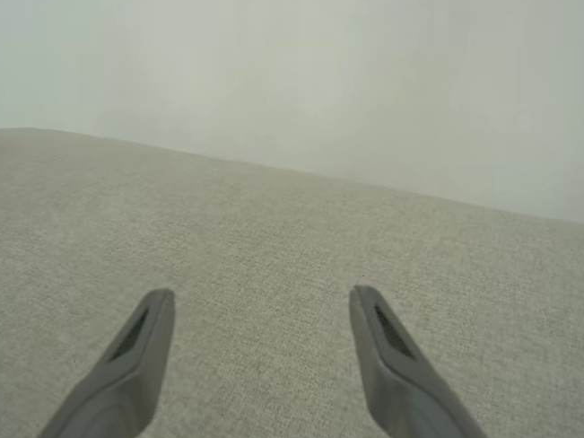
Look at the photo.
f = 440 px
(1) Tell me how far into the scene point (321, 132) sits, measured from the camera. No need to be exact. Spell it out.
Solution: Fifty-seven centimetres.
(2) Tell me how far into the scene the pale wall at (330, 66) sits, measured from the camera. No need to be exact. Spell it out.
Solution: Fifty-three centimetres.
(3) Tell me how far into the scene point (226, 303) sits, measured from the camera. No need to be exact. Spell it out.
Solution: Twenty centimetres.
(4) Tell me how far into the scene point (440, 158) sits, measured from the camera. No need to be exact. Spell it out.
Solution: Fifty-two centimetres.
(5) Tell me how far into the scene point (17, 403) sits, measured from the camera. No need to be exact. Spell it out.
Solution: Fifteen centimetres.
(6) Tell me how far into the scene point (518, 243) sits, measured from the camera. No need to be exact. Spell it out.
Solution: Twenty-seven centimetres.
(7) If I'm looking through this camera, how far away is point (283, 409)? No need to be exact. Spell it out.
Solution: Fifteen centimetres.
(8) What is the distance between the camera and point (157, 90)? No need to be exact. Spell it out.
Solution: Sixty-four centimetres.
